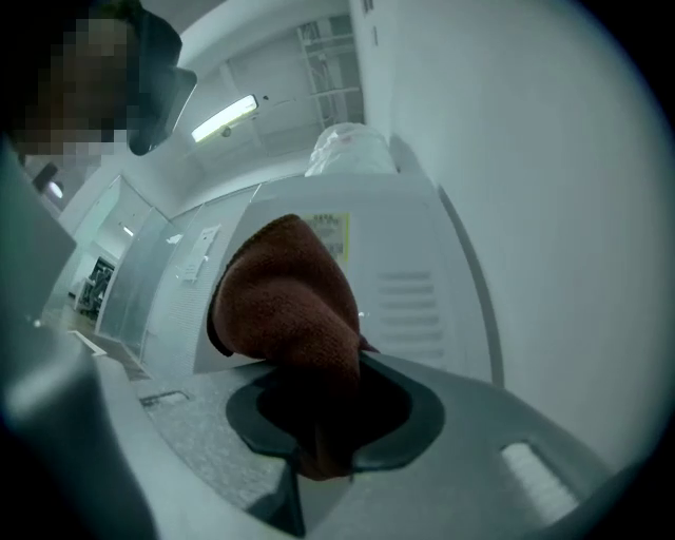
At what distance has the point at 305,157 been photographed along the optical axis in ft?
6.126

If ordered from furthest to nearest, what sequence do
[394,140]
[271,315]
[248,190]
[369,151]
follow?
[248,190], [394,140], [369,151], [271,315]

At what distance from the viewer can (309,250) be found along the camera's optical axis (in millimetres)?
89

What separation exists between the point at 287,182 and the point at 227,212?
1975 mm

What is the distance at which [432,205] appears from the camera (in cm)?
15.9

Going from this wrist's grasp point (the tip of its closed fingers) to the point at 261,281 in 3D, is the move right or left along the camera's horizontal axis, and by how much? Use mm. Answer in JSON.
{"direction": "left", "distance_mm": 34}

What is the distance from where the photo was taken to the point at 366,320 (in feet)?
0.374

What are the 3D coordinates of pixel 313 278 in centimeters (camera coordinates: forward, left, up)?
(9.0, 1.4, -0.4)

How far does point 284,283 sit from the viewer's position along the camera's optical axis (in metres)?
0.083

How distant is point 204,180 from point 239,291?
3977 millimetres

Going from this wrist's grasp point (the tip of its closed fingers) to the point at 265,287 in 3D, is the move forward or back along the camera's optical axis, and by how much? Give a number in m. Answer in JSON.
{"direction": "back", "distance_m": 0.027}

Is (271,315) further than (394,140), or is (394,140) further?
(394,140)

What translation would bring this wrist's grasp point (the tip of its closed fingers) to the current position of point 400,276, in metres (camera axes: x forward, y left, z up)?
(0.019, -0.058, 0.048)

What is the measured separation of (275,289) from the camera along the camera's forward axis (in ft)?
0.263

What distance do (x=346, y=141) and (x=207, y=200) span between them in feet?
8.818

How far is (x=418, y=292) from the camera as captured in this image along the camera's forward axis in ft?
0.387

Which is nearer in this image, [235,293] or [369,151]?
[235,293]

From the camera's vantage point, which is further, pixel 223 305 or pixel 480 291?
pixel 480 291

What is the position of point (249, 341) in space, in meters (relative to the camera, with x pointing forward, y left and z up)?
(0.075, 0.048, -0.038)

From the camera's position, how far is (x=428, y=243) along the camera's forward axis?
0.137m

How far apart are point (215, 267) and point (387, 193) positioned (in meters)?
1.549

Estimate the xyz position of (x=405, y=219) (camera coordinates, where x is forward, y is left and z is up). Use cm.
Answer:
(15.2, -6.9, 5.3)

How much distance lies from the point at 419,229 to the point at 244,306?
0.521 feet

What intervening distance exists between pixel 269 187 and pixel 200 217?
2427 mm

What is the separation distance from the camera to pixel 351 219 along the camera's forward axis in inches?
6.23

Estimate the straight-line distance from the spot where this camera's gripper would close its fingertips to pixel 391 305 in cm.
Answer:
5.6

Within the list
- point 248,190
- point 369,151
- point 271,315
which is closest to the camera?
point 271,315
